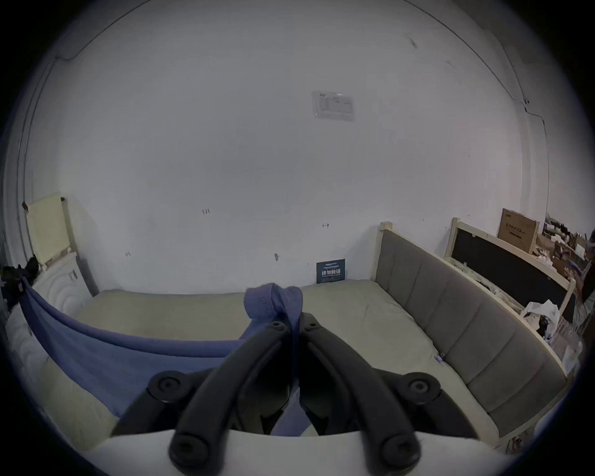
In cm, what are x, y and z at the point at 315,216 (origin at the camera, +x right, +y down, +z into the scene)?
(9.3, -11.3, 90.4)

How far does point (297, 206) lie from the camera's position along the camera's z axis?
0.87m

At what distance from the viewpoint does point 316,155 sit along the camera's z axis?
0.80 meters

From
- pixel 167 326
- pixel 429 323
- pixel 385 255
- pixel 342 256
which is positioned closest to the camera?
pixel 429 323

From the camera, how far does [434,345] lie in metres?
0.45

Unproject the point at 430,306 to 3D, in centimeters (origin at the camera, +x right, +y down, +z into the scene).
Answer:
(51.6, 26.5, 52.2)

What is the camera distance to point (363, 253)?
40.51 inches

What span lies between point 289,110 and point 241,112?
23.2 centimetres

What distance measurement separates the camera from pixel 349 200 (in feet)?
2.96

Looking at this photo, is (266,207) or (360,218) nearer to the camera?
(266,207)

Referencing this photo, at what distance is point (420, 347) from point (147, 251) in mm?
1420

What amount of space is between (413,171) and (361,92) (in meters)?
0.57

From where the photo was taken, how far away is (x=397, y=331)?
57.8 centimetres

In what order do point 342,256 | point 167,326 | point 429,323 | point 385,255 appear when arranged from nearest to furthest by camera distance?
point 429,323 < point 167,326 < point 385,255 < point 342,256

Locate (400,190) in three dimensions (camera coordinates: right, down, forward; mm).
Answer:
(626, -290, 932)

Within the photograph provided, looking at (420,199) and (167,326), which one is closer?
(167,326)

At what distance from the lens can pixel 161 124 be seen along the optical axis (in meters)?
0.59

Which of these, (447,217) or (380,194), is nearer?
(380,194)

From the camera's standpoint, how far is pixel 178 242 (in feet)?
2.68

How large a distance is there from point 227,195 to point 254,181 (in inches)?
5.76

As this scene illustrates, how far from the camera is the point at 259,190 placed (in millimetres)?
812

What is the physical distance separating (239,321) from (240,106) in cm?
100.3

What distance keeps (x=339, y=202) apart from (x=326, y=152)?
0.27 metres
